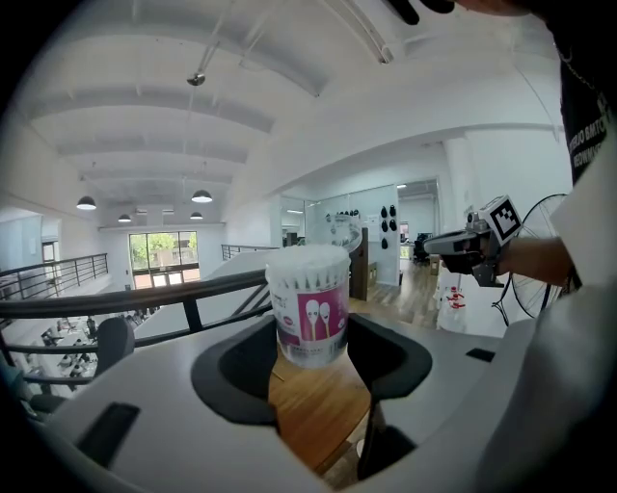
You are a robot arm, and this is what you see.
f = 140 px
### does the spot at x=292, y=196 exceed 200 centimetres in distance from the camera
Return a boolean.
True

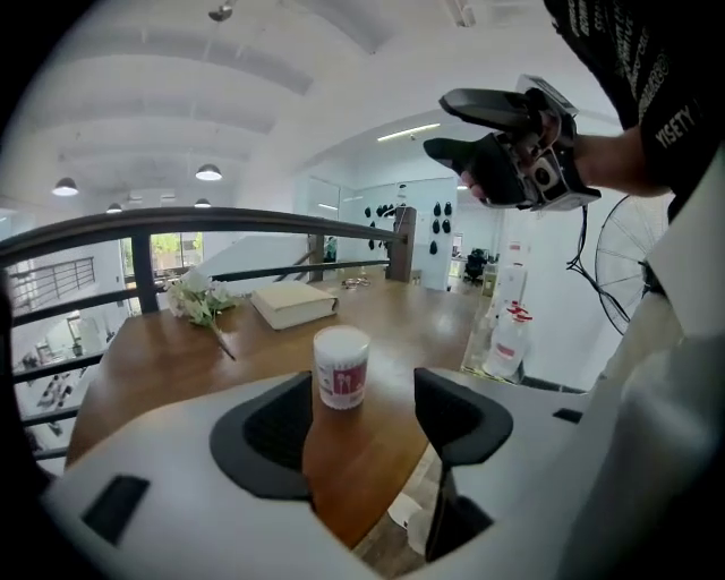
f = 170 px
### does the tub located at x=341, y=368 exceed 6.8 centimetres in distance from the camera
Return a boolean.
True

